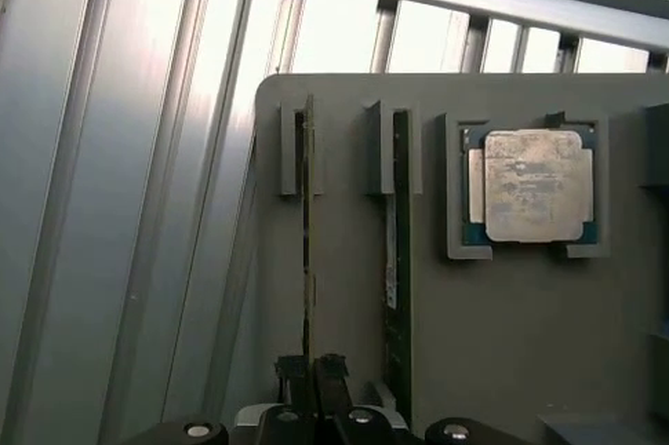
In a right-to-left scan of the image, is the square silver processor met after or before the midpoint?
before

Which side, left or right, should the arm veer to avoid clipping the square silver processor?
left

